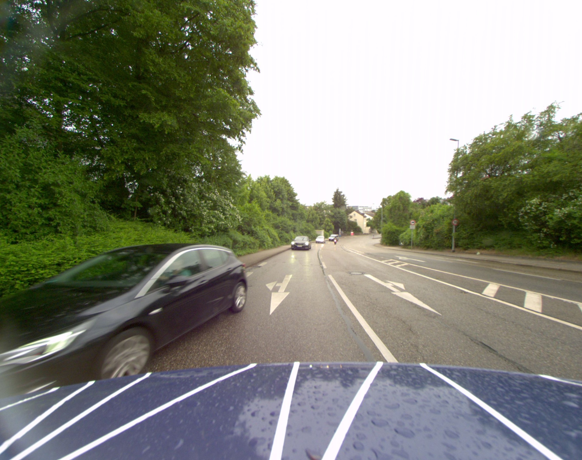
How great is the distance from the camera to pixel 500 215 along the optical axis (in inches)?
692

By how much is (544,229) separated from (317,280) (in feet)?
50.1

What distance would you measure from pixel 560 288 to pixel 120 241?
14.1m

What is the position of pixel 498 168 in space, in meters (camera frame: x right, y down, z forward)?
(16.17, -4.76, 18.88)

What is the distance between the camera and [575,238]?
12.6 metres

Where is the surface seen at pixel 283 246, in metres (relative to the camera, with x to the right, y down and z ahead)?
(-0.90, 2.09, 29.99)

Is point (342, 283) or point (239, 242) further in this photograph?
point (239, 242)

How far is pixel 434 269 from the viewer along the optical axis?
12325 millimetres

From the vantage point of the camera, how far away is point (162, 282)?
128 inches

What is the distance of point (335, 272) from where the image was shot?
11.1m

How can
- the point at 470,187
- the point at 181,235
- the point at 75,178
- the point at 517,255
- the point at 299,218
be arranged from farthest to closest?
the point at 299,218
the point at 470,187
the point at 517,255
the point at 181,235
the point at 75,178

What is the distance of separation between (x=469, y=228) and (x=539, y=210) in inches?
289

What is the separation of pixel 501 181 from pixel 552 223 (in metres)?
4.47

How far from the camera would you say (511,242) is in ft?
54.8

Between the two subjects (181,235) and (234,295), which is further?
(181,235)

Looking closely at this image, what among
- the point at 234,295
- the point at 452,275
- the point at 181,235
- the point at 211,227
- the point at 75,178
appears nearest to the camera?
the point at 234,295

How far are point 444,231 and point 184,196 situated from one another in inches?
918

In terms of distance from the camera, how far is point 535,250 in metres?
14.8

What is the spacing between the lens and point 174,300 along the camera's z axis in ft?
10.3

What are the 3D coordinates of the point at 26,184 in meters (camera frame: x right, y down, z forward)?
(-5.99, -1.01, 5.79)

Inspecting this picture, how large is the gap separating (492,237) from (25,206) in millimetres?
25373

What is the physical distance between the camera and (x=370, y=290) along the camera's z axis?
7421mm

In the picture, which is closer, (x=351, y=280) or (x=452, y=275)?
(x=351, y=280)
